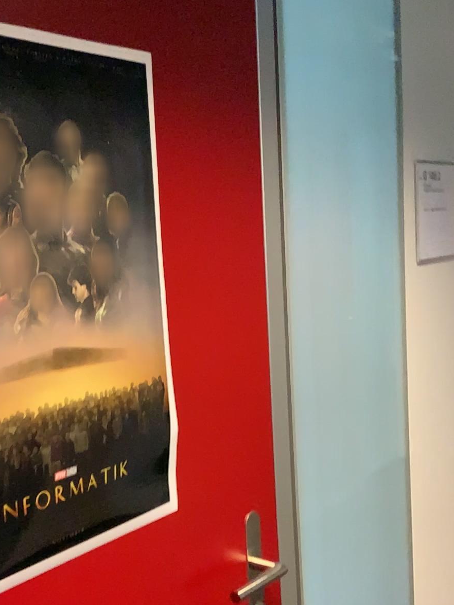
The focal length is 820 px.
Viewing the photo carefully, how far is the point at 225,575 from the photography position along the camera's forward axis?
1.26 metres

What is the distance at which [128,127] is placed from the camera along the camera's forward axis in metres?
1.06

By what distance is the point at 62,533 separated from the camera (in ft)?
3.17

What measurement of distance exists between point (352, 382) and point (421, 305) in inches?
12.6

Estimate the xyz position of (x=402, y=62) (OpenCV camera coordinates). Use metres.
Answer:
(0.36, -0.50, 1.76)

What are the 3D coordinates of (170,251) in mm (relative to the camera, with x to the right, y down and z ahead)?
(-78, -70, 1138)

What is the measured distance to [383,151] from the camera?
171 centimetres

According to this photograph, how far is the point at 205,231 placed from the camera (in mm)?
1205

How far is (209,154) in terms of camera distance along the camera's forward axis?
1.21 meters

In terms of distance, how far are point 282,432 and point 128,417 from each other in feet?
1.35

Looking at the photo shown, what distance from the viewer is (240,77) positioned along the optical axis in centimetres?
128

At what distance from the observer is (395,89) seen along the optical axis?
1742 millimetres

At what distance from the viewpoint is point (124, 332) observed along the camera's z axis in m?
1.05

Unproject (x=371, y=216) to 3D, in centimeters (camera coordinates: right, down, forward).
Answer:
(29, -17, 167)
